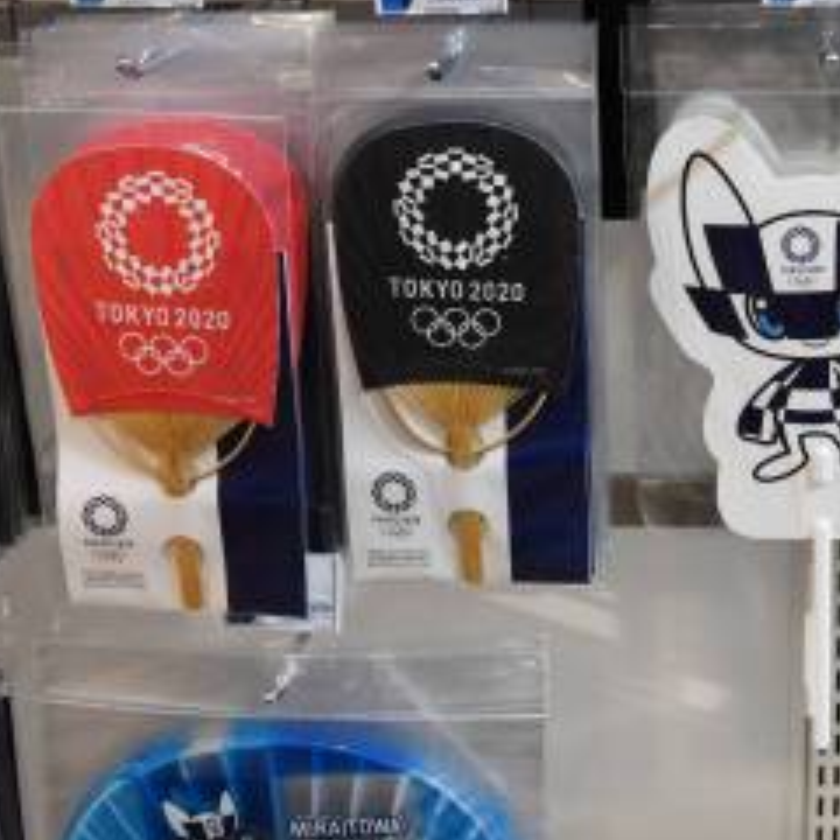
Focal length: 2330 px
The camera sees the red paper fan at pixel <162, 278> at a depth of 852 mm.
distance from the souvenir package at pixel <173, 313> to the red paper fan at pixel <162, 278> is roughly 14 mm
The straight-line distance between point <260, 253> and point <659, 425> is 170 mm.
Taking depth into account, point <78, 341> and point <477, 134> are 167 mm apart.
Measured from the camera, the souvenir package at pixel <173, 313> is 854 mm away.
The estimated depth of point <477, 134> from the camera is 847 mm.
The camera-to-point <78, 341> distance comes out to 860 mm.
